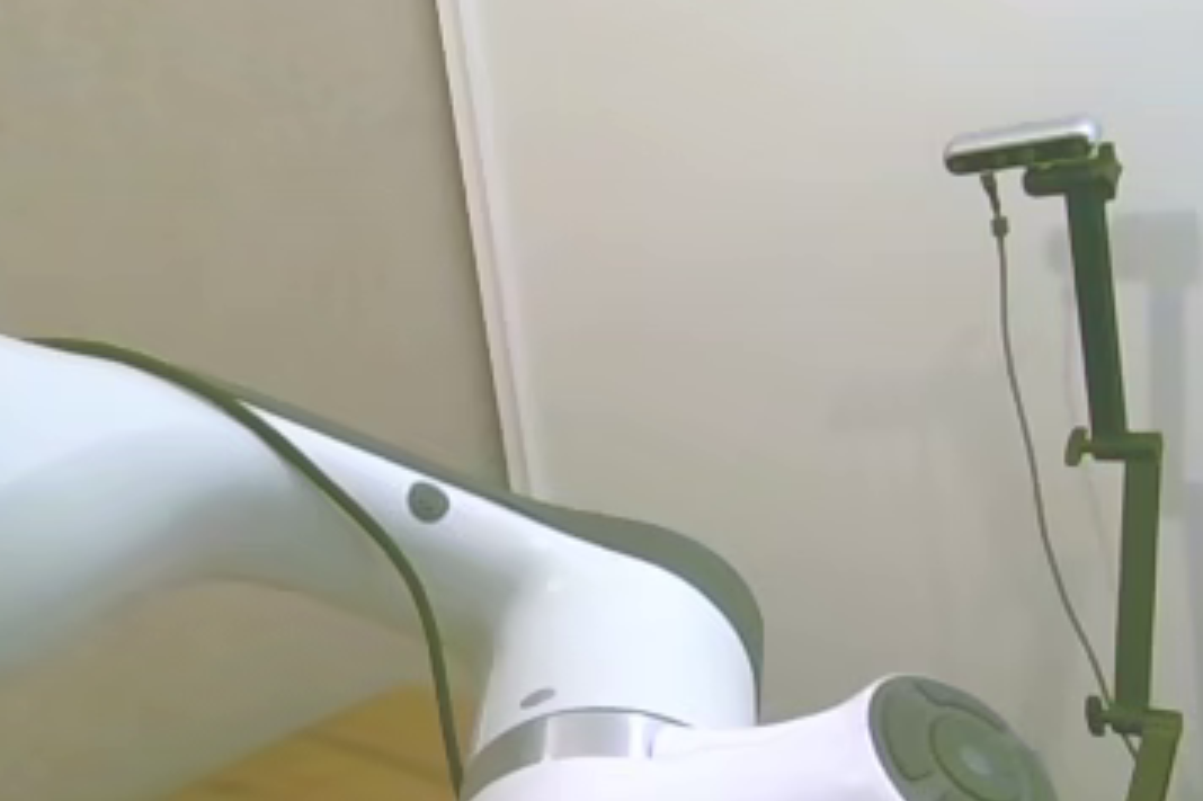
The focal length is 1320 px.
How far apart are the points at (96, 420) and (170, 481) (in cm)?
2.8
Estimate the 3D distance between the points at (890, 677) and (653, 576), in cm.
9.1
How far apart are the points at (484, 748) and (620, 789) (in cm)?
5.5
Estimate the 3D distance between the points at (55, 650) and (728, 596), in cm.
21.6
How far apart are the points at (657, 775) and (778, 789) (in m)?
0.034
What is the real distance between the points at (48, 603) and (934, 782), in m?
0.238
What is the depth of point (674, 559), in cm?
45.4
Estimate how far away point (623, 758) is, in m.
0.377
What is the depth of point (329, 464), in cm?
41.9
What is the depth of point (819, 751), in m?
0.369
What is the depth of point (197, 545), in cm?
40.4
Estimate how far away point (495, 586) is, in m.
0.449
